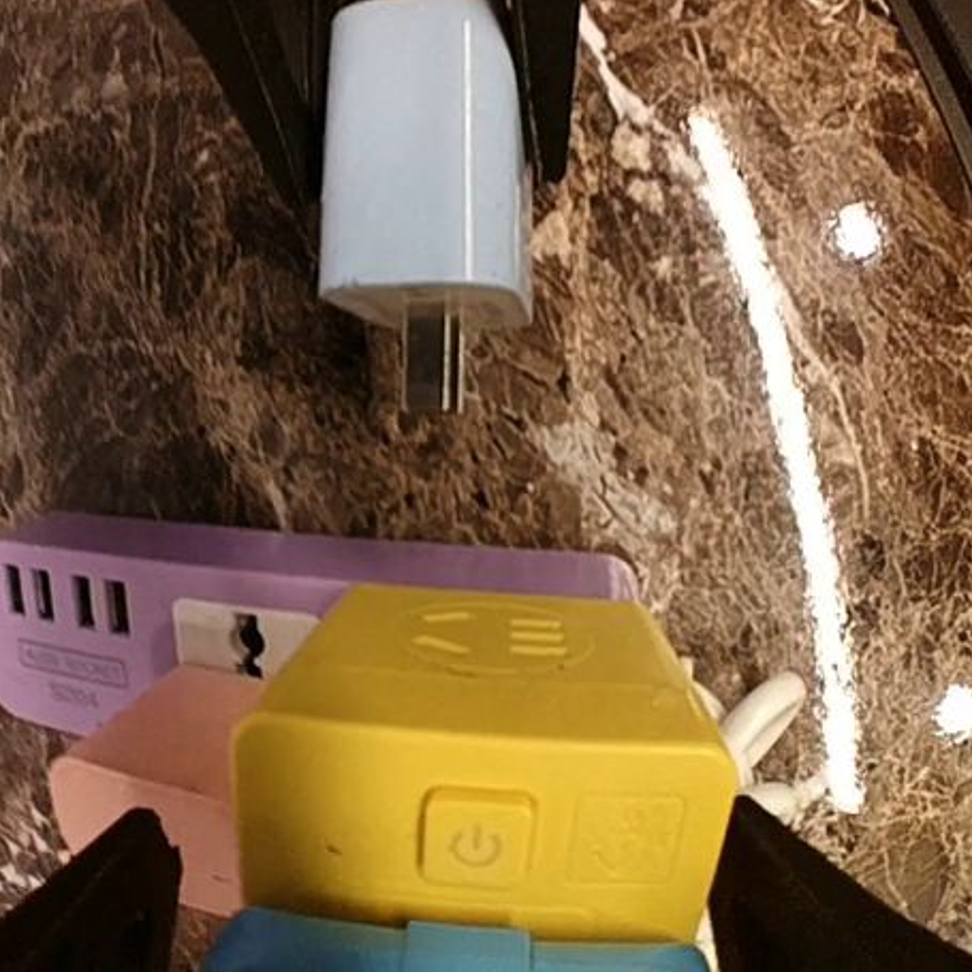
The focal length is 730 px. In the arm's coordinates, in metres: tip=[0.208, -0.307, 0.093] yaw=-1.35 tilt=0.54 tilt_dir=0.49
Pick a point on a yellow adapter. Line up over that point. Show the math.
Yellow adapter: pixel (475, 759)
Spot straight below the gripper: (444, 851)
Gap right in the picture ≈ 0.007 m
Gap up in the picture ≈ 0.020 m
Picture right, in the arm's axes = (cos(yaw), sin(yaw)) = (cos(-1.35), sin(-1.35)) = (0.219, -0.976)
Picture up, in the arm's axes = (-sin(yaw), cos(yaw)) = (0.976, 0.219)
Move = gap right × picture right + gap up × picture up = 0.007 × (0.219, -0.976) + 0.020 × (0.976, 0.219) = (0.021, -0.002) m
New position = tip + move = (0.208, -0.307) + (0.021, -0.002) = (0.229, -0.309) m
Length of the move = √(0.021² + (-0.002)²) = 0.021 m
Already lined up (within 0.02 m)? 0.021 ≥ 0.02, so no
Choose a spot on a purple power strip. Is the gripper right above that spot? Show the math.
Purple power strip: pixel (75, 592)
Spot straight below the gripper: (444, 851)
Gap right in the picture ≈ -0.091 m
Gap up in the picture ≈ 0.032 m
Picture right, in the arm's axes = (cos(yaw), sin(yaw)) = (cos(-1.35), sin(-1.35)) = (0.219, -0.976)
Picture up, in the arm's axes = (-sin(yaw), cos(yaw)) = (0.976, 0.219)
Move = gap right × picture right + gap up × picture up = -0.091 × (0.219, -0.976) + 0.032 × (0.976, 0.219) = (0.011, 0.096) m
New position = tip + move = (0.208, -0.307) + (0.011, 0.096) = (0.219, -0.211) m
Length of the move = √(0.011² + 0.096²) = 0.097 m
Lined up (within 0.02 m)? 0.097 ≥ 0.02, so no
